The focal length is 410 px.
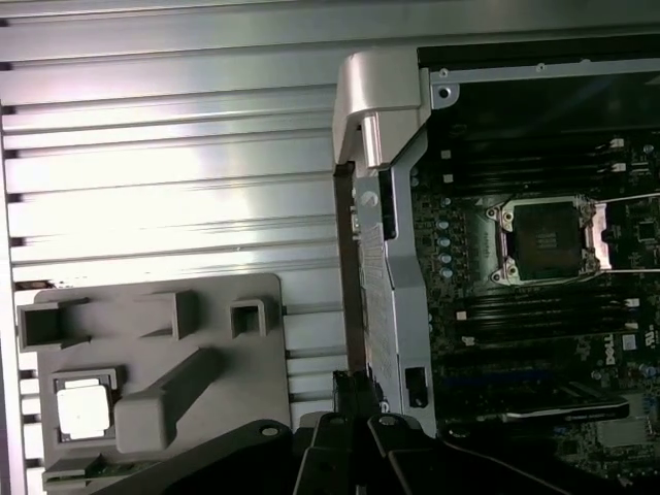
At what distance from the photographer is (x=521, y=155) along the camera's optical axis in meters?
0.35

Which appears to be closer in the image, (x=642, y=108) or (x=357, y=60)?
(x=357, y=60)

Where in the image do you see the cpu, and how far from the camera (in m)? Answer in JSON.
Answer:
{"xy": [84, 409], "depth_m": 0.343}

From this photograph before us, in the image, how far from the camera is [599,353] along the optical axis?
1.165 ft

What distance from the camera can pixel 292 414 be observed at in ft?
1.20

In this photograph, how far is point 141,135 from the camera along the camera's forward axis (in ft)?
1.20

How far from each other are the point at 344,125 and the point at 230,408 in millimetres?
266

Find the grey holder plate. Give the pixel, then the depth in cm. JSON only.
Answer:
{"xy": [259, 352], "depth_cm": 36.2}

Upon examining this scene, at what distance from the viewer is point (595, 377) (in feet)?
1.16

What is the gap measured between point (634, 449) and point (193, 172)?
46.1cm

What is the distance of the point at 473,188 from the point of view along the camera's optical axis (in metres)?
0.35

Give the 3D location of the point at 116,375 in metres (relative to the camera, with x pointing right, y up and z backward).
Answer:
(-0.181, -0.103, -0.346)

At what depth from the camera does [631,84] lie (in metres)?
0.24

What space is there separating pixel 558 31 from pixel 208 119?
332 mm

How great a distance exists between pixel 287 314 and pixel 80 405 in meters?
0.19

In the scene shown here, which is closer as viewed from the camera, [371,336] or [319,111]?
[371,336]

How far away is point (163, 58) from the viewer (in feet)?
1.21

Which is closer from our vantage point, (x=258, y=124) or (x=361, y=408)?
(x=361, y=408)

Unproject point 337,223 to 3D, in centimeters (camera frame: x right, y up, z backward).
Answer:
(0.8, 2.8, -35.1)
